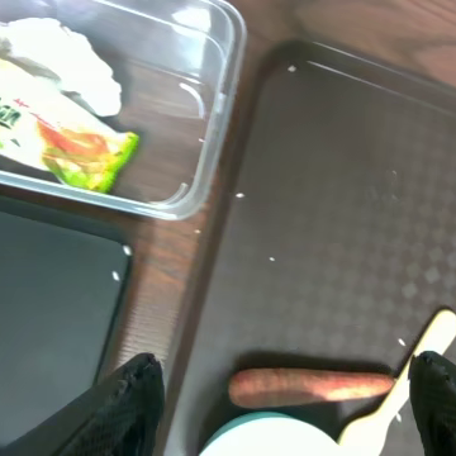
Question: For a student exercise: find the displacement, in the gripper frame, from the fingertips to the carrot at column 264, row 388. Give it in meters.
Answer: 0.013 metres to the left / 0.162 metres down / 0.145 metres forward

